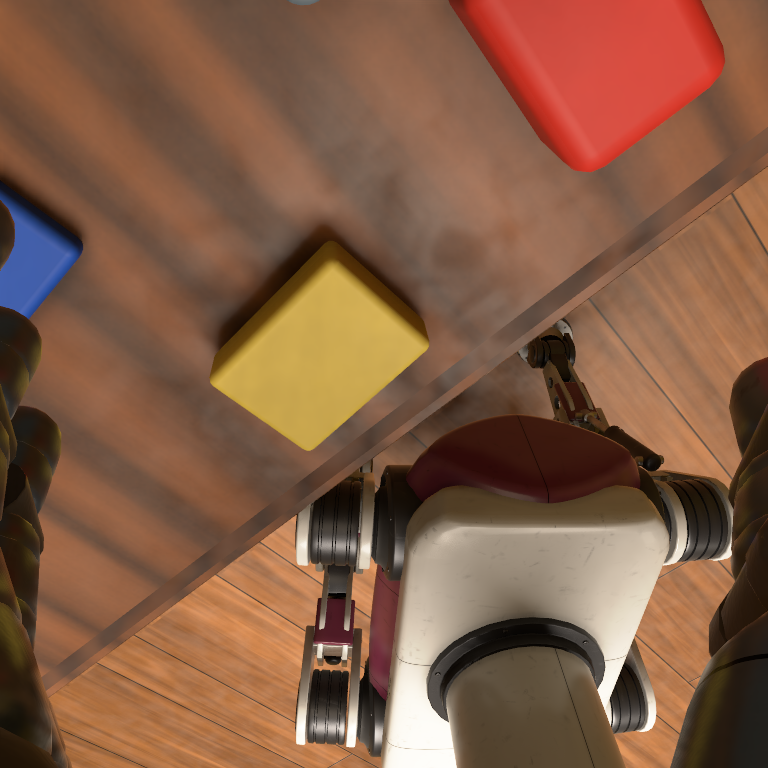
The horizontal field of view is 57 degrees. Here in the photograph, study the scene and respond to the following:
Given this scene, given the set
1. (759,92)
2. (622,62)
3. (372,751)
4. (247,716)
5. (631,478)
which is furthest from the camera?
(247,716)

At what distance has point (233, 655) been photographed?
1587 millimetres

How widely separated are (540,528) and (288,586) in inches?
36.92

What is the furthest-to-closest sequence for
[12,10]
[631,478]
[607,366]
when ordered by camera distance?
[607,366]
[631,478]
[12,10]

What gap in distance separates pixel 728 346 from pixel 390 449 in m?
0.62

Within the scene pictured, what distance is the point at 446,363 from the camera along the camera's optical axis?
33.6 cm

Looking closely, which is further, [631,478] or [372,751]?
[372,751]

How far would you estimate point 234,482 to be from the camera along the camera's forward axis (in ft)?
1.20

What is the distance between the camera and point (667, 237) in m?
0.31

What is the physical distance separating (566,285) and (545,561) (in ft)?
1.41

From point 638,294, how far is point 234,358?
3.297 feet

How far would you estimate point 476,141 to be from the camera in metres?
0.28

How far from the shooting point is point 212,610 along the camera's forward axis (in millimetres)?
1501

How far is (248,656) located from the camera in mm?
1593

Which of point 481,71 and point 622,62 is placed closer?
point 622,62

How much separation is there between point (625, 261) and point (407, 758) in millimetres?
749

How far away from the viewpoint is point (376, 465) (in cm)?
132.1

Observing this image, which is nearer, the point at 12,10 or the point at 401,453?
the point at 12,10

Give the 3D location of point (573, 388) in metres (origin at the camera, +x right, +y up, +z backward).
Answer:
(0.289, -0.007, -1.076)

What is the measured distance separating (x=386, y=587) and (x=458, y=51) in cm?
64.2

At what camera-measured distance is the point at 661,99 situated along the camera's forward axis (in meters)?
0.23

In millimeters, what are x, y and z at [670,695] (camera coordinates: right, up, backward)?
(736, -800, -1811)

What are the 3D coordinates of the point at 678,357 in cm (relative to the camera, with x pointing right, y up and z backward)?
(51.9, 4.7, -124.2)
